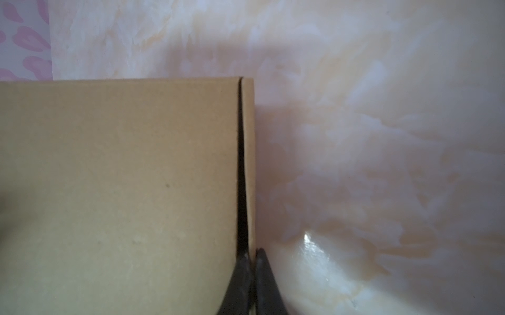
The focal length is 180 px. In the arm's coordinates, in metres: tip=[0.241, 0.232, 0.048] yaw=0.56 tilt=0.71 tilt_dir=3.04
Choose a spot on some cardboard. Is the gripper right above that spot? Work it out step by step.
Cardboard: at (127, 158)
Where the gripper would land: (280, 229)
Offset right in the image ~ -0.061 m
Offset up in the image ~ 0.050 m
Image right, in the arm's axes = (cos(yaw), sin(yaw)) = (cos(0.56), sin(0.56)) = (0.847, 0.531)
Image up, in the arm's axes = (-sin(yaw), cos(yaw)) = (-0.531, 0.847)
Move = offset right * image right + offset up * image up = -0.061 * (0.847, 0.531) + 0.050 * (-0.531, 0.847) = (-0.078, 0.010) m
Goal = tip + move = (0.241, 0.232) + (-0.078, 0.010) = (0.163, 0.242) m
Length of the move = sqrt((-0.078)**2 + 0.010**2) = 0.079 m
Lined up (within 0.02 m)? 0.079 >= 0.02, so no
